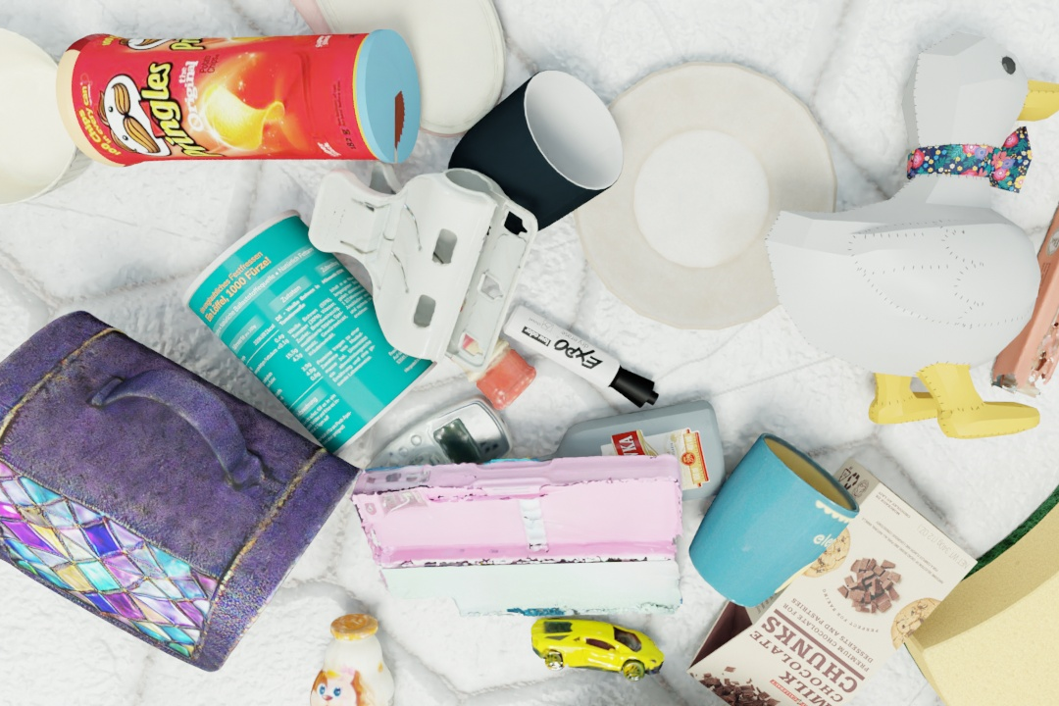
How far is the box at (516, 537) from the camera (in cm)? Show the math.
Edge pixels: (365, 535), (683, 526)
Physical size: about 23.4 cm
Apparent size = sqrt((683 - 365)^2 + (535 - 526)^2) = 318 px
Focal length: about 900 px
Depth = focal length * physical size / apparent size = 900 * 23.4 / 318 = 66.2 cm
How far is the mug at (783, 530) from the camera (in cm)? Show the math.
Edge pixels: (816, 462), (716, 591)
Physical size: about 11.8 cm
Apparent size = sqrt((816 - 716)^2 + (591 - 462)^2) = 163 px
Depth = focal length * physical size / apparent size = 900 * 11.8 / 163 = 65.2 cm
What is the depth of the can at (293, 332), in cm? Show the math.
Edge pixels: (227, 248), (383, 411)
Physical size: about 15.7 cm
Apparent size = sqrt((383 - 227)^2 + (411 - 248)^2) = 226 px
Depth = focal length * physical size / apparent size = 900 * 15.7 / 226 = 62.5 cm
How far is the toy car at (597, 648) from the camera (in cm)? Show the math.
Edge pixels: (531, 638), (663, 657)
Physical size: about 10.4 cm
Apparent size = sqrt((663 - 531)^2 + (657 - 638)^2) = 133 px
Depth = focal length * physical size / apparent size = 900 * 10.4 / 133 = 70.4 cm
